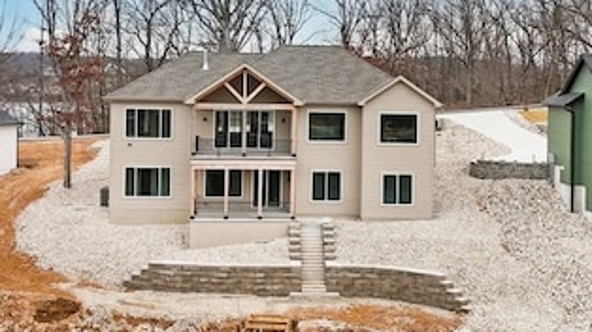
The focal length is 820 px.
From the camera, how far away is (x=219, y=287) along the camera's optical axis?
847 inches

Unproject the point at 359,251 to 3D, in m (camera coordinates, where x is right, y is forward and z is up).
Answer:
(1.74, 22.76, -2.34)

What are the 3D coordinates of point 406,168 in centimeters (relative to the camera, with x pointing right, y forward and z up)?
(348, 2586, -8)

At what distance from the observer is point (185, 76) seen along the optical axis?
90.6 feet

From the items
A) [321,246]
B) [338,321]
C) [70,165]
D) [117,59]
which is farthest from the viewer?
[117,59]

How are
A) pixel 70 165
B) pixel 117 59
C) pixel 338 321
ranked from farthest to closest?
pixel 117 59 > pixel 70 165 > pixel 338 321

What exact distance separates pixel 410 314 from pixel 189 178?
9.76 meters

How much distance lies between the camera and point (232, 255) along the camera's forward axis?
2272 centimetres

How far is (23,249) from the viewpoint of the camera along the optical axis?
25.0 meters

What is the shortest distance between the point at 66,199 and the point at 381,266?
1294 cm

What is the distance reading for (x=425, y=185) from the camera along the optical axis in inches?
1021

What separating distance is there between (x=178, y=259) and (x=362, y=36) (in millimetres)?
31359

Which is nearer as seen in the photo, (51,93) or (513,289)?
(513,289)

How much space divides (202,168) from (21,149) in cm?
1505

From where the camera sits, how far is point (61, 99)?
3947 cm

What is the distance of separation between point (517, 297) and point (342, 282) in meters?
4.42

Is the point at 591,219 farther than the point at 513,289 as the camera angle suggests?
Yes

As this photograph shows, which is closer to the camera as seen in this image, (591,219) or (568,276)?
(568,276)

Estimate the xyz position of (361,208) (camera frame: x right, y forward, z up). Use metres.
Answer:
(2.06, 26.06, -1.32)

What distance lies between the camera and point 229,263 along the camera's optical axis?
863 inches

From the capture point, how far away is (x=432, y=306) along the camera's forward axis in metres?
20.6

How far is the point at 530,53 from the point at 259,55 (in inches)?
1378

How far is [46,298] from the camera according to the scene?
20.4 meters
